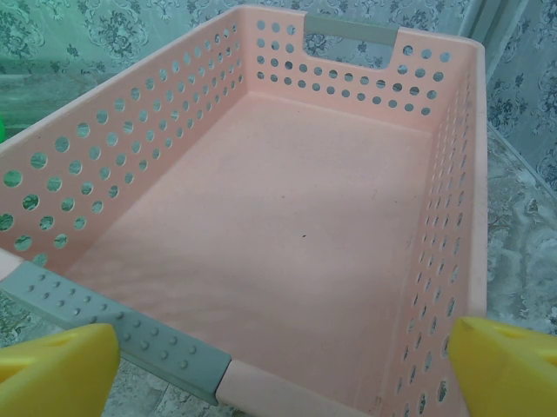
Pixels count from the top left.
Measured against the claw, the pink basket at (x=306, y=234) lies right.
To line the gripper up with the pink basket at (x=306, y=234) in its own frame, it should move 17 mm to the right and 40 mm down.
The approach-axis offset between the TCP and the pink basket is 127 mm.
